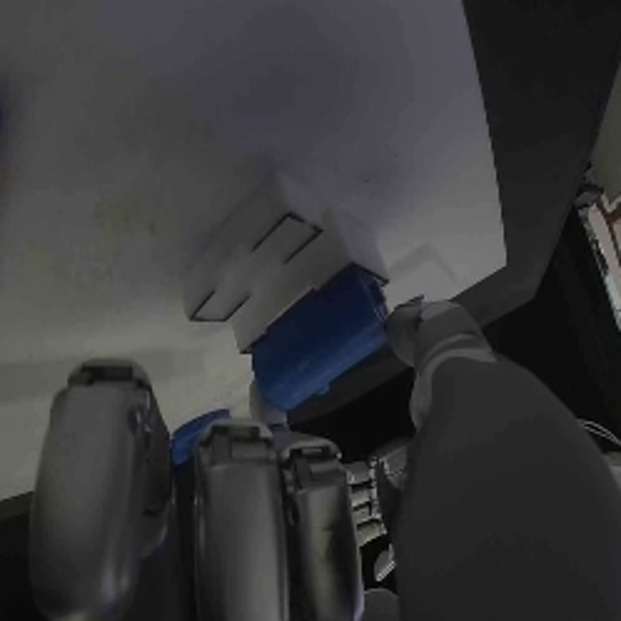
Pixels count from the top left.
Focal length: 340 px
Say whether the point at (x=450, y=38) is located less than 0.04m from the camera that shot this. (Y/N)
N.
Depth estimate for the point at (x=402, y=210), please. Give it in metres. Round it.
I'd estimate 0.16m.
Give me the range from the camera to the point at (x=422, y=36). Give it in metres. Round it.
About 0.08m from the camera.
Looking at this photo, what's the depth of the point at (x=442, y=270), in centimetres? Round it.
The camera is 24cm from the point at (x=442, y=270).
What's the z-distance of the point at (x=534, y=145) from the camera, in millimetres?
The point at (x=534, y=145) sits about 142mm away.
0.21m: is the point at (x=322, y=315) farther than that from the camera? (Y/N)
N.
